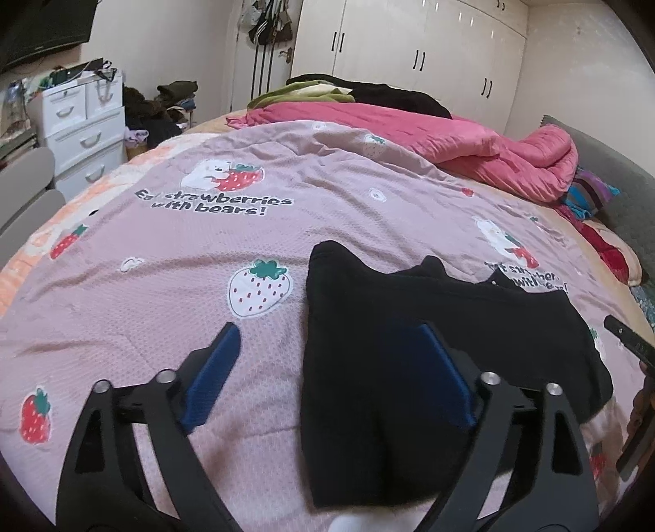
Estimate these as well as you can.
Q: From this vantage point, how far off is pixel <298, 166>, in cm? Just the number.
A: 45.5
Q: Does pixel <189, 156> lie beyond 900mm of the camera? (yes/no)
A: no
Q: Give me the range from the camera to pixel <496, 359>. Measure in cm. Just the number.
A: 19.9
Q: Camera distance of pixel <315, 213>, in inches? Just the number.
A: 13.7
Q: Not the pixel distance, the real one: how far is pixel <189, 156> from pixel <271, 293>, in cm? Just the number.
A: 42.5
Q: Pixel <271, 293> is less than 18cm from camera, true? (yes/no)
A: no
